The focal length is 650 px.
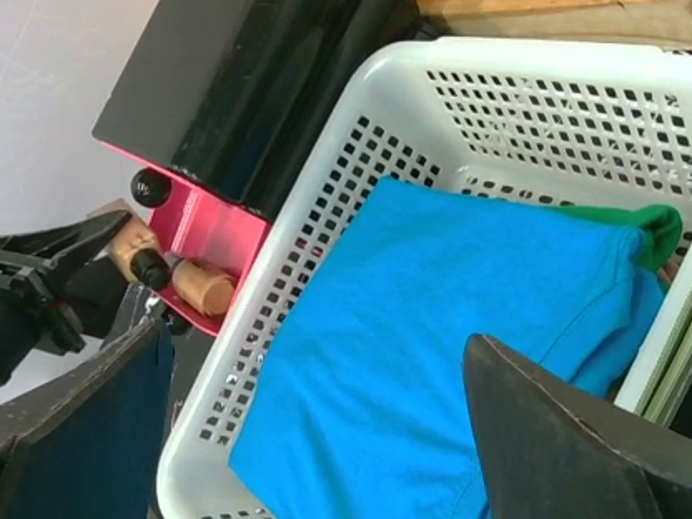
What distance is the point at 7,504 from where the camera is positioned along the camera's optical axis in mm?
74

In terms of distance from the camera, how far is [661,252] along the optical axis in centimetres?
31.4

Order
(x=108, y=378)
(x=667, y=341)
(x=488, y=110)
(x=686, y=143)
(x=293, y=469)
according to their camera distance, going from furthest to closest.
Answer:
(x=488, y=110)
(x=293, y=469)
(x=686, y=143)
(x=667, y=341)
(x=108, y=378)

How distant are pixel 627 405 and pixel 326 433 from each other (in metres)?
0.172

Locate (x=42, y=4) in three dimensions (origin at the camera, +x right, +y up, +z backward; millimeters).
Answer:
(-322, 271, -673)

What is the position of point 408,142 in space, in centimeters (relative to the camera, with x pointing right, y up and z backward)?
(4.4, 8.3, -46.5)

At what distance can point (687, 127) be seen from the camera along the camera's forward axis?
1.033 feet

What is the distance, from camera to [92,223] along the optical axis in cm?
46.8

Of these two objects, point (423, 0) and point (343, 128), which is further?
point (423, 0)

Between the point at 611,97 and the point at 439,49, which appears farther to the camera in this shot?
the point at 439,49

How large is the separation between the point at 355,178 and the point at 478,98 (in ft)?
0.321

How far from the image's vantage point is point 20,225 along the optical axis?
28.65 inches

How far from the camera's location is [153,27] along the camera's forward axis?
502 millimetres

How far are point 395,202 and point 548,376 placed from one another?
0.304 metres

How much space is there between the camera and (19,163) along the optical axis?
0.707 meters

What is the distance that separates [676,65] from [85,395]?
29.1cm

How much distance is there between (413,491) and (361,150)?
0.230 m

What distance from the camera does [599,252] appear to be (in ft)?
0.941

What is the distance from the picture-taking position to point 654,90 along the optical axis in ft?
1.015

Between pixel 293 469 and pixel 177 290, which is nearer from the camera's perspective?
pixel 293 469

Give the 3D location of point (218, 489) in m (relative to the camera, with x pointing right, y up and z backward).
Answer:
(-0.085, -0.154, -0.430)

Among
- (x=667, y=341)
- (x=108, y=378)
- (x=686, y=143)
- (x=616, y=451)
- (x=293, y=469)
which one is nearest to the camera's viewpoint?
(x=616, y=451)

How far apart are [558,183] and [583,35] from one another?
0.102 metres
